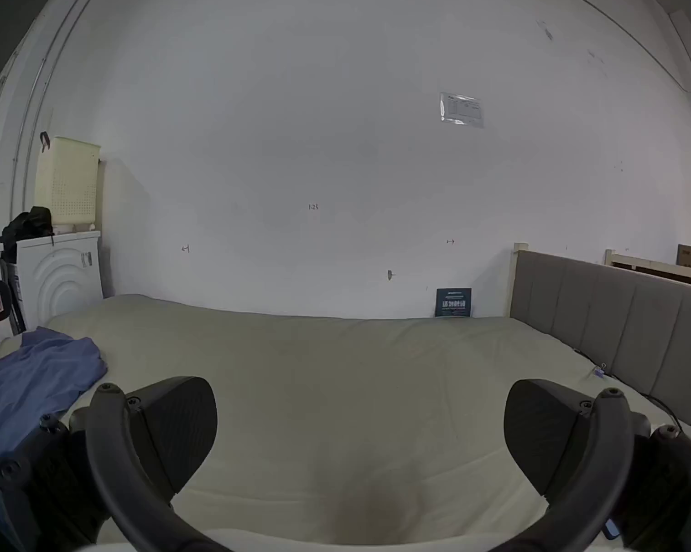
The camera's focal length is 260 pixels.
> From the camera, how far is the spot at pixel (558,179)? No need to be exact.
100 centimeters
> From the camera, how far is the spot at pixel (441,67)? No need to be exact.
92 centimeters
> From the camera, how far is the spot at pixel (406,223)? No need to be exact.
107 centimeters
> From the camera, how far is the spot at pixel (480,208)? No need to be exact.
105 centimeters
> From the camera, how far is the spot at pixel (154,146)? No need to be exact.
101 centimeters
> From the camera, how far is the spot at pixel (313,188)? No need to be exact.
105 centimeters
